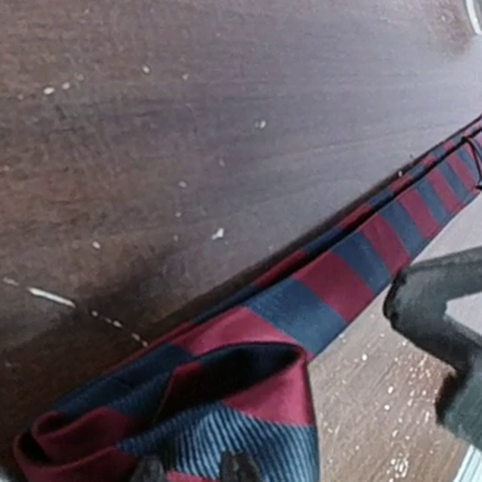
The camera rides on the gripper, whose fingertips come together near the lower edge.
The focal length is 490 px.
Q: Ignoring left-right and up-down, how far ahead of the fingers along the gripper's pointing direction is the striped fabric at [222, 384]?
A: 2 cm
